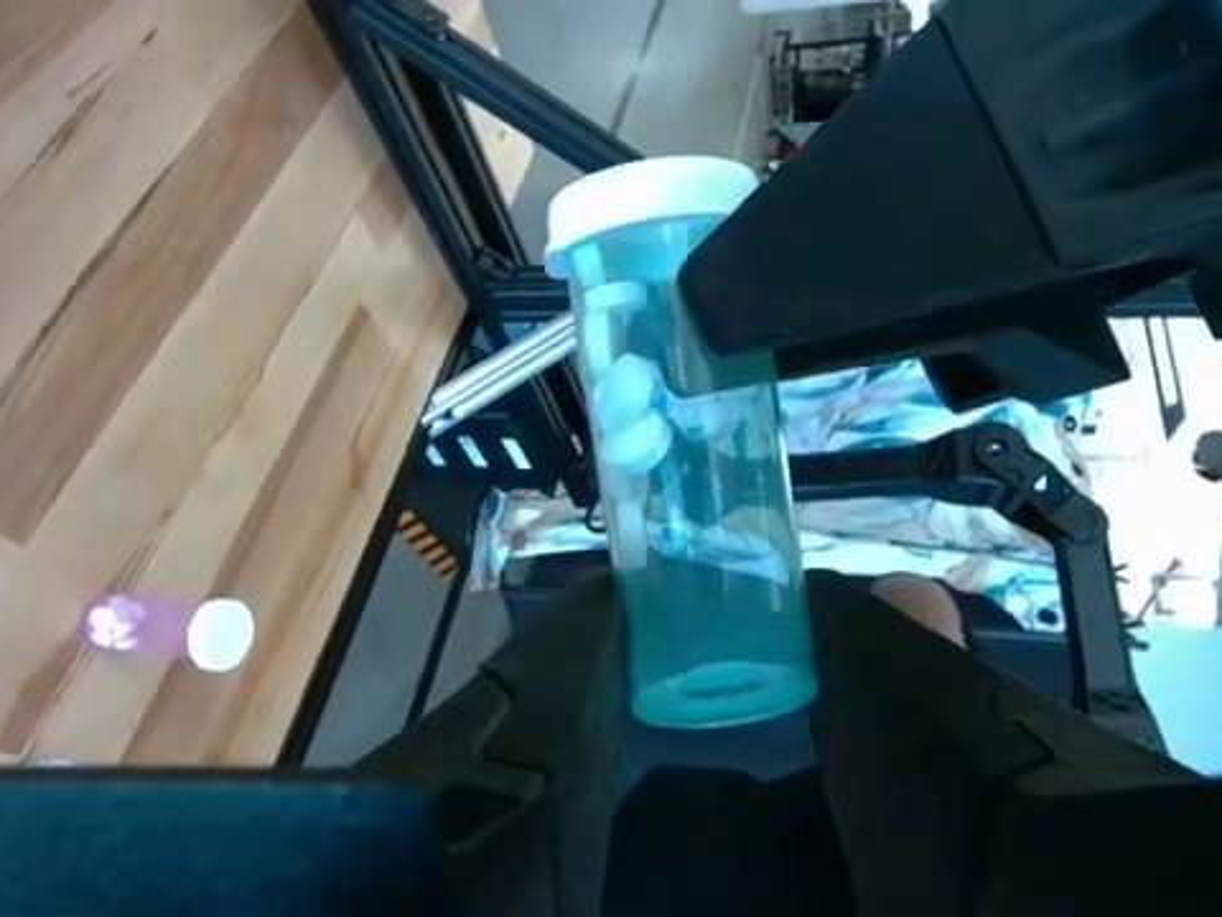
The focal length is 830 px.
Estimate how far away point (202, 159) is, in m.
0.369
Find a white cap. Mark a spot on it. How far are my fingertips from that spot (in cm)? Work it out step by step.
Where the fingertips would meet: at (728, 609), depth ≈ 11.0 cm
White cap: at (220, 625), depth ≈ 31.3 cm
Forward = object depth - fingertip depth = 31.3 - 11.0 = 20.3 cm
Right of the fingertips ≈ -17.5 cm
Down from the fingertips ≈ 4.2 cm
Total distance = sqrt(forward^2 + right^2 + down^2) = sqrt(20.3^2 + (-17.5)^2 + 4.2^2) = 27.1 cm
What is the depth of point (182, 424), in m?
0.365
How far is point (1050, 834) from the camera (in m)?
0.053
